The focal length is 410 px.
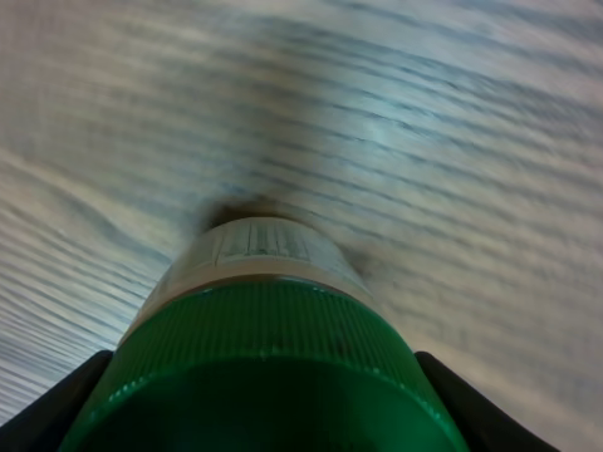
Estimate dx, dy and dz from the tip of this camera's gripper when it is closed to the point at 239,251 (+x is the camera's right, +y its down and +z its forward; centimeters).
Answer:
(-0.7, -2.8, 0.2)

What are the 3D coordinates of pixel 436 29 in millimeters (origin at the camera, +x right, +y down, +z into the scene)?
(43, -63, 134)

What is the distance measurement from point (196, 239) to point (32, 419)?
87 mm

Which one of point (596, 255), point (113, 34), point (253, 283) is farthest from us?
point (596, 255)

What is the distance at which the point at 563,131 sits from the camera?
142 millimetres

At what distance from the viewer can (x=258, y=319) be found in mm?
67

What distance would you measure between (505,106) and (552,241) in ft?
0.168

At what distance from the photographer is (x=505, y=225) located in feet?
0.488

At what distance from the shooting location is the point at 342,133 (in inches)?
5.50

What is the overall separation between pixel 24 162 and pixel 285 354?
131 millimetres

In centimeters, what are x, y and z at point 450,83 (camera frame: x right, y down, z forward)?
(4.9, -4.7, 13.7)

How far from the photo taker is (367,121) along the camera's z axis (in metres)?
0.139

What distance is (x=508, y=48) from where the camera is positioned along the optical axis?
0.136 meters

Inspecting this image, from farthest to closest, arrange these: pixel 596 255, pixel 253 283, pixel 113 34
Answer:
1. pixel 596 255
2. pixel 113 34
3. pixel 253 283

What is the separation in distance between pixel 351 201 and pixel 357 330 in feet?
0.258

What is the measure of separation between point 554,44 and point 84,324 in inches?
7.58

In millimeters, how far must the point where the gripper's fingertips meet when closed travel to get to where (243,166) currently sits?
73

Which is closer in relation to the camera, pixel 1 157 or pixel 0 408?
pixel 1 157

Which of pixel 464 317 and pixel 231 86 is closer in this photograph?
pixel 231 86

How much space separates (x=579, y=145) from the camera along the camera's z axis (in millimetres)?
143

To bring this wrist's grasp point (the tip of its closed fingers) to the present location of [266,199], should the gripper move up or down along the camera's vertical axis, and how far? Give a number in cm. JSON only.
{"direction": "up", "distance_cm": 4.4}

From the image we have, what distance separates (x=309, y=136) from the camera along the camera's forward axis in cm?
14.0

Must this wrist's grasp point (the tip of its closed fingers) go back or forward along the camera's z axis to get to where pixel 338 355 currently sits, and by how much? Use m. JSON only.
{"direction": "back", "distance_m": 0.032}

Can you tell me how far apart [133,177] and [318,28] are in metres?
0.081

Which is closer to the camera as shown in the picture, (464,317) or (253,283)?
(253,283)

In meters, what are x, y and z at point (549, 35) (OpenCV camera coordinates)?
(0.079, -0.061, 0.135)

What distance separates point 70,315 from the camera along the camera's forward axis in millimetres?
152
